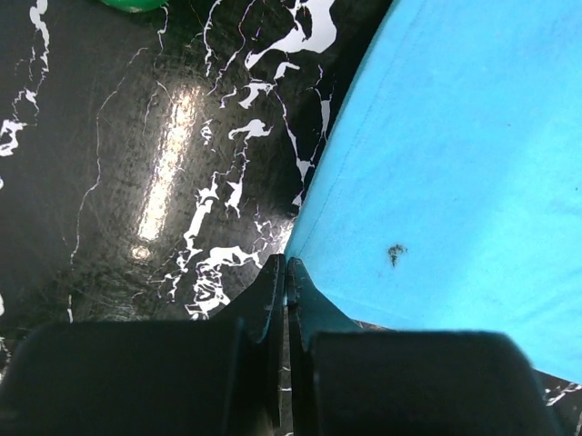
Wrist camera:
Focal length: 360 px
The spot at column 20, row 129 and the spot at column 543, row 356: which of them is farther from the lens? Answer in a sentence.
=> The spot at column 543, row 356 is deeper.
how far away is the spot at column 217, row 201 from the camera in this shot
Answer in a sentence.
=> Its depth is about 20.6cm.
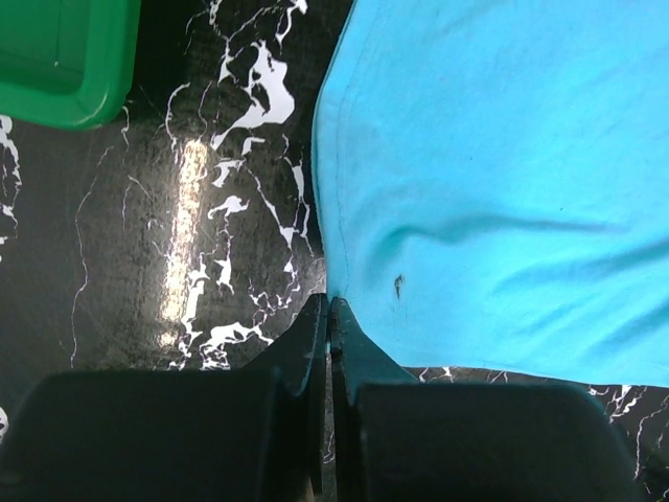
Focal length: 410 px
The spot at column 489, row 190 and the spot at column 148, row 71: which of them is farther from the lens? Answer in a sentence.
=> The spot at column 489, row 190 is deeper.
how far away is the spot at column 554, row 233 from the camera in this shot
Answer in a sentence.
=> Its depth is about 25.0cm.
